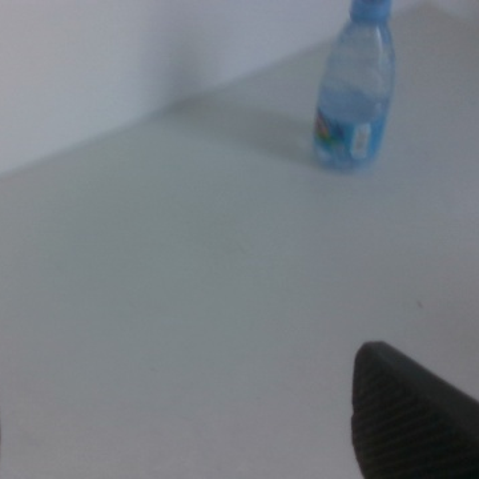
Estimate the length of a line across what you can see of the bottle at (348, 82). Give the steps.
Real size ≈ 6.1 cm
Opposite edges: (322, 79), (392, 88)
Size in pixels = √((392 − 322)² + (88 − 79)²) = 71 px
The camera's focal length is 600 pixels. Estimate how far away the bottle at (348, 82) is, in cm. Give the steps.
Depth = focal length × real size ÷ size in pixels = 600 × 6.1 ÷ 71 = 51.5 cm
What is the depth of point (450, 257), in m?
0.51
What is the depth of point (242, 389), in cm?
44.4
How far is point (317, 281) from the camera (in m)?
0.51
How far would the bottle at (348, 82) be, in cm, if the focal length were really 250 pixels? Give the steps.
Depth = focal length × real size ÷ size in pixels = 250 × 6.1 ÷ 71 = 21.5 cm
